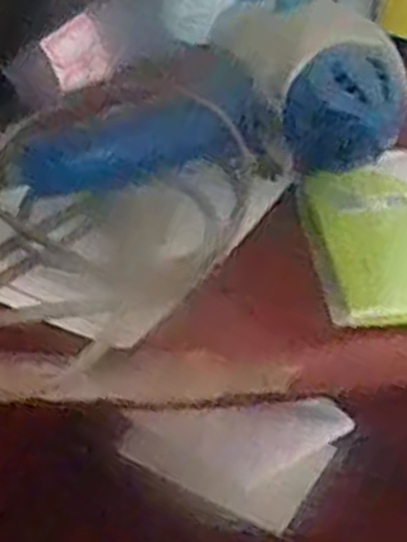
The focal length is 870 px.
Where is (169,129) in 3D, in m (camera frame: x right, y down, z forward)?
(-0.014, -0.057, 0.359)

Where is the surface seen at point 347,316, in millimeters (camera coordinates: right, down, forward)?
(52, 17, 316)

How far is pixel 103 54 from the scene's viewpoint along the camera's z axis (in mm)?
314

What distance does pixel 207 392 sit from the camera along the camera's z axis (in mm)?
311

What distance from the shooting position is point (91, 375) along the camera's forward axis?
30.2 centimetres

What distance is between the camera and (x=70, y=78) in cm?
30.7

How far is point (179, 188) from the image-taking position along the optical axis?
0.354 meters

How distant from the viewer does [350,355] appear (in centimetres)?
31.9

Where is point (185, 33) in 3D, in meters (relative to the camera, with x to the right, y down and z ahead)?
(-0.010, -0.125, 0.477)

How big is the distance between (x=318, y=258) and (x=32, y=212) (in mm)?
116

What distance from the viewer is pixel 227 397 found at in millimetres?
312

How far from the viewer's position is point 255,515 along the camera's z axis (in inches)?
24.96

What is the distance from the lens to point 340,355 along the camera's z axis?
0.317 meters

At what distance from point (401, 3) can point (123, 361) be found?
303 millimetres
